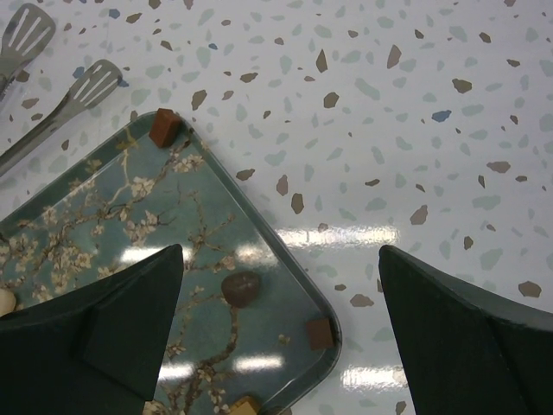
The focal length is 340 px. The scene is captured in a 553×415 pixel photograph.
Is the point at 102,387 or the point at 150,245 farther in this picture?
the point at 150,245

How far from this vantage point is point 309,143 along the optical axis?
13.44 inches

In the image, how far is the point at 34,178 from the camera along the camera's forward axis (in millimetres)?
365

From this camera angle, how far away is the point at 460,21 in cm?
34.8

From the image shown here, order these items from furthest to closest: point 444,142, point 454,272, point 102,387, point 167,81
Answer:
point 167,81 → point 444,142 → point 454,272 → point 102,387

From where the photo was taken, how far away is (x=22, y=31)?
0.400 meters

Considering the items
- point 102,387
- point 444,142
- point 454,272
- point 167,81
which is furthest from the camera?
point 167,81

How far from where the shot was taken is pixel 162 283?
12.5 cm

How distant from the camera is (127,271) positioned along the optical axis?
110 millimetres

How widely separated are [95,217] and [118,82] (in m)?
0.153

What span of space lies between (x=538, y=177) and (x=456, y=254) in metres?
0.107

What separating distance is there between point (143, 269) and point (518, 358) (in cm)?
10.3

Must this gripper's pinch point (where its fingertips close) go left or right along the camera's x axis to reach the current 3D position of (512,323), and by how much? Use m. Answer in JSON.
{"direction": "right", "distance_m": 0.045}

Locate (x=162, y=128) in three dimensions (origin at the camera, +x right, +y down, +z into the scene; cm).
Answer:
(-11.8, -8.2, 33.0)

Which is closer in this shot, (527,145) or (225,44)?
(527,145)

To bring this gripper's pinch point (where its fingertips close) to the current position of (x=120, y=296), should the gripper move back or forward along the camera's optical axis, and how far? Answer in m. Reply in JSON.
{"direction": "back", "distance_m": 0.056}

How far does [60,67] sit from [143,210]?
0.207 meters

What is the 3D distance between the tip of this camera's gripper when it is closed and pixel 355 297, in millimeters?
186

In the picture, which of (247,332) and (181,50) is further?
(181,50)

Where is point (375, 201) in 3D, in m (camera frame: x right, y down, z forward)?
(0.088, -0.010, 0.325)

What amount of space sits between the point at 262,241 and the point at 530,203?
0.252 metres

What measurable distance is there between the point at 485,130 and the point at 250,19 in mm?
272

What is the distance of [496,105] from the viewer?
1.081ft

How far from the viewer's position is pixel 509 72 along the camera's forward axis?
1.095 feet

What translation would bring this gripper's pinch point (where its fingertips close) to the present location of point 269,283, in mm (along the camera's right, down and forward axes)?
(-12, 47, 167)

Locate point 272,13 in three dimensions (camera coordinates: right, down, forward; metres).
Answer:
(-0.012, -0.220, 0.371)

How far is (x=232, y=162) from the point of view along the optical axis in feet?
1.134
